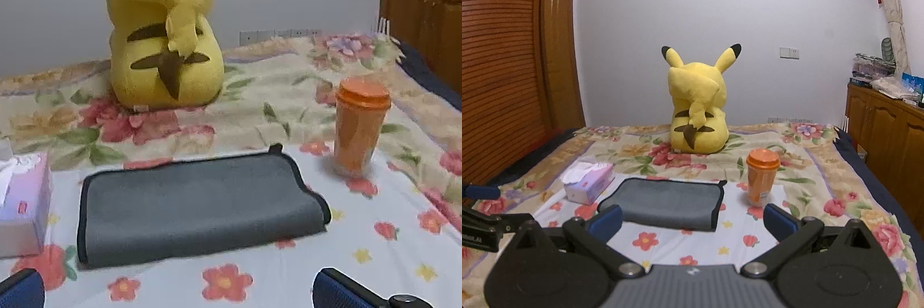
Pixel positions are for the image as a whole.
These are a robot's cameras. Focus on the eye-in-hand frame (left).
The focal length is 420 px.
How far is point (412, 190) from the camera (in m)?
0.557
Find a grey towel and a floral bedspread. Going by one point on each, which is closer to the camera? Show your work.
Grey towel: at (197, 210), depth ~ 52.1 cm
Floral bedspread: at (430, 269), depth ~ 42.6 cm
Depths: 42.6 < 52.1
Closer: floral bedspread
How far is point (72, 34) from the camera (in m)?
1.691
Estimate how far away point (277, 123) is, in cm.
78.0
